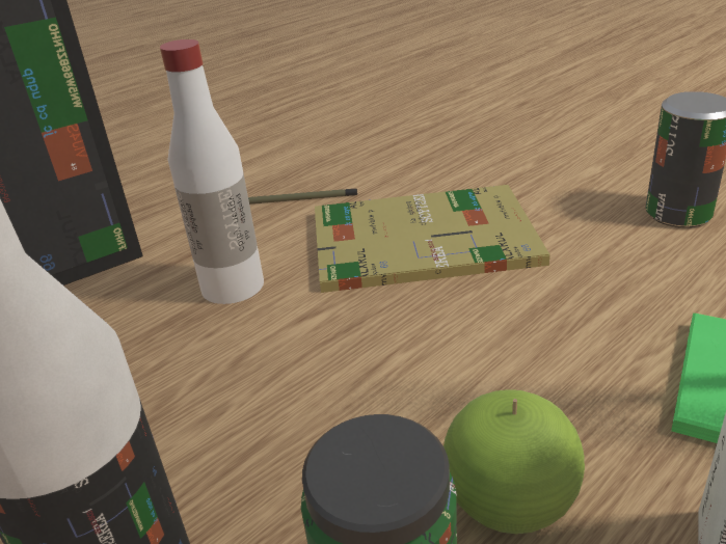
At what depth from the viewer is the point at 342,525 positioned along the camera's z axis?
280mm

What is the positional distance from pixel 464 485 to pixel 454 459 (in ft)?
0.05

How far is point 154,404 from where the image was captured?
1.795ft

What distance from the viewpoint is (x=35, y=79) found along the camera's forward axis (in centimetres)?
42.7

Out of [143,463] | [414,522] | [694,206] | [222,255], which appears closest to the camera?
[414,522]

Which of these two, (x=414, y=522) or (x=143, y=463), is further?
(x=143, y=463)

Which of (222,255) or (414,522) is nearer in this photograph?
(414,522)

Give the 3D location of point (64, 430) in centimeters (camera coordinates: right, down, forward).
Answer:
(-11.7, 6.2, 28.0)

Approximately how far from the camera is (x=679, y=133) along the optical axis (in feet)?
2.11

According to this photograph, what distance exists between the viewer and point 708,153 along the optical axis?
2.114 ft

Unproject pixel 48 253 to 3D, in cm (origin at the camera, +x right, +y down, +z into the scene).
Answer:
(-21.3, -1.2, 47.9)

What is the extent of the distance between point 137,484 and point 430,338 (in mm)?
310

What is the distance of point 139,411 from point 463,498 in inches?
7.51

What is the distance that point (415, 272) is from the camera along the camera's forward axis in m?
0.65

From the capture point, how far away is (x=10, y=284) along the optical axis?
26.5 centimetres

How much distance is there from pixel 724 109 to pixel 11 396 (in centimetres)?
62.3

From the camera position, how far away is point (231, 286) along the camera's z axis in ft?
2.10
